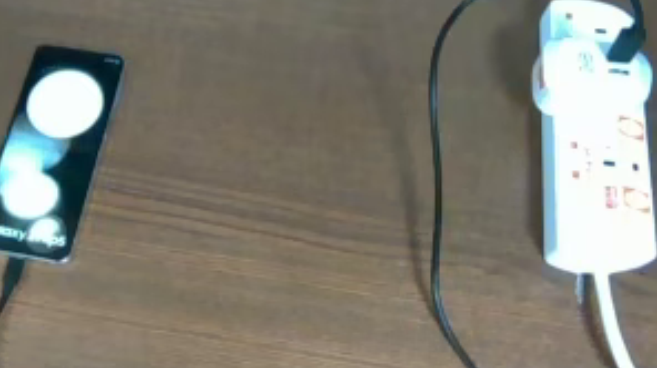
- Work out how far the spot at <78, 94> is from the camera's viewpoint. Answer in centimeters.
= 51.2
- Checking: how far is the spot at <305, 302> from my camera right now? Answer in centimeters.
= 47.8
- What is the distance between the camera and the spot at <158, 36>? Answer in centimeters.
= 54.8
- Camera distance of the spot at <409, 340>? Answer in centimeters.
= 47.8
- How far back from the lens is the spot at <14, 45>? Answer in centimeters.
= 52.9
